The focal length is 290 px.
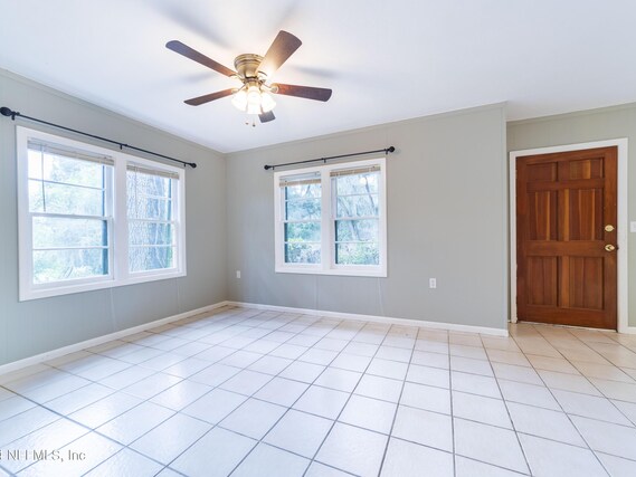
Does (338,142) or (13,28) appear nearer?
(13,28)

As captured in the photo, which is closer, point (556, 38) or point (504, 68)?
point (556, 38)

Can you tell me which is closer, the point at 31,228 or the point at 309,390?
the point at 309,390

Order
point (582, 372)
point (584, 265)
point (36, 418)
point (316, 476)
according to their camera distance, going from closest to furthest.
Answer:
point (316, 476)
point (36, 418)
point (582, 372)
point (584, 265)

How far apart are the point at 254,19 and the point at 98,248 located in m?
2.78

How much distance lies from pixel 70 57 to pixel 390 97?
2815 millimetres

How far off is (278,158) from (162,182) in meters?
1.64

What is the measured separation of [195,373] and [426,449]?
5.99 ft

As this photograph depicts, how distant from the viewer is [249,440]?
1.64 metres

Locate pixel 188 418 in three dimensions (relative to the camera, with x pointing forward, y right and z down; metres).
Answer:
(1.83, -0.82, 1.15)

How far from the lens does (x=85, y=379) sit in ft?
7.61

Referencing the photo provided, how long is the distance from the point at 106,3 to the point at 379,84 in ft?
6.94

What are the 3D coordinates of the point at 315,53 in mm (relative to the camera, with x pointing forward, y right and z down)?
(2264, -16, -1467)

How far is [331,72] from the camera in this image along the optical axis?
253cm

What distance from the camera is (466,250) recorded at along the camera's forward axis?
328cm

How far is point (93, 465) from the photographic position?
1.48m

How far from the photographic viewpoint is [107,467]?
1.47m

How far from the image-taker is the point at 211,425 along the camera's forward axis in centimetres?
177

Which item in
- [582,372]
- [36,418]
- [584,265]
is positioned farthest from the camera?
[584,265]

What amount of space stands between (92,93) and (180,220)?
169cm

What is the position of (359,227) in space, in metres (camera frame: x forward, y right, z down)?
(3.88, 0.56, -0.15)

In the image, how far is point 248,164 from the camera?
180 inches

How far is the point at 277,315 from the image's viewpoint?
163 inches
